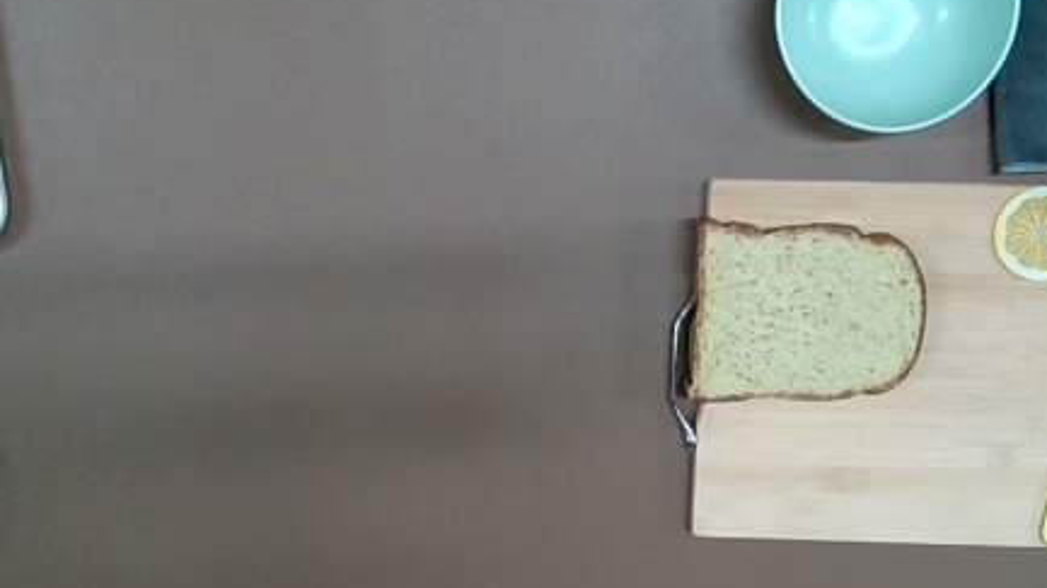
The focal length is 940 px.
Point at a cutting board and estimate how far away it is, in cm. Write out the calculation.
Location: (941, 458)
Opposite edges: (958, 542), (969, 184)
Size in pixels = √((969 − 958)² + (542 − 184)²) = 358 px
True size ≈ 23.3 cm
Distance = focal length × true size ÷ size in pixels = 940 × 23.3 ÷ 358 = 61.2 cm
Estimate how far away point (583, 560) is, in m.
0.639
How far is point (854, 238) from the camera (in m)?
0.566
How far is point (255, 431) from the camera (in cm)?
63.2
